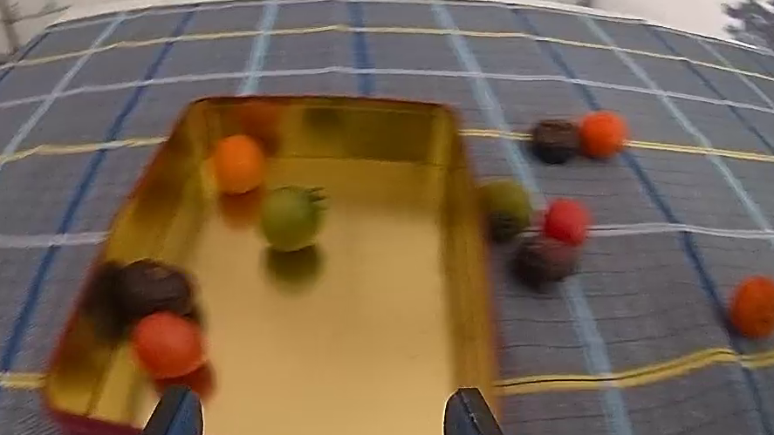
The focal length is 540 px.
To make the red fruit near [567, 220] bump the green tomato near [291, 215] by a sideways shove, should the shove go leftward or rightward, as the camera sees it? Leftward
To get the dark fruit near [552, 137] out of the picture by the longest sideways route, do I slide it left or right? Left
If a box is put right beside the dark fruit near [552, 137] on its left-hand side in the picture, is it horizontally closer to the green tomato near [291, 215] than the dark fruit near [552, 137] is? Yes
